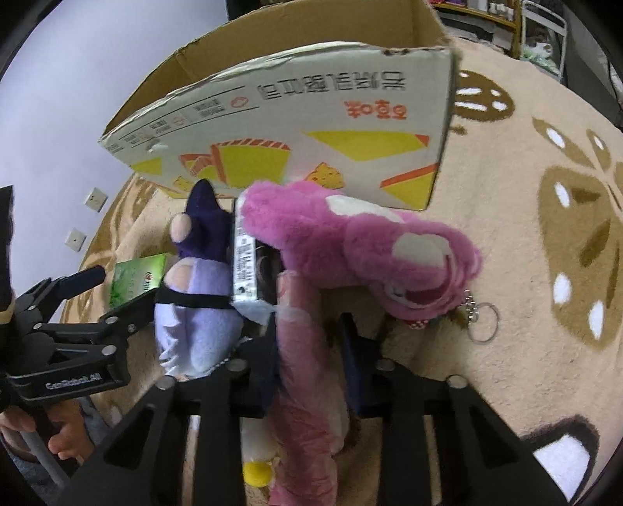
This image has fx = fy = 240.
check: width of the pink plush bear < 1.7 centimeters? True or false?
false
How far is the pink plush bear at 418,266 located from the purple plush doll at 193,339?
9.8 centimeters
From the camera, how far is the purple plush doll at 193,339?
9.6 centimeters
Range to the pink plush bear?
7.5 centimeters
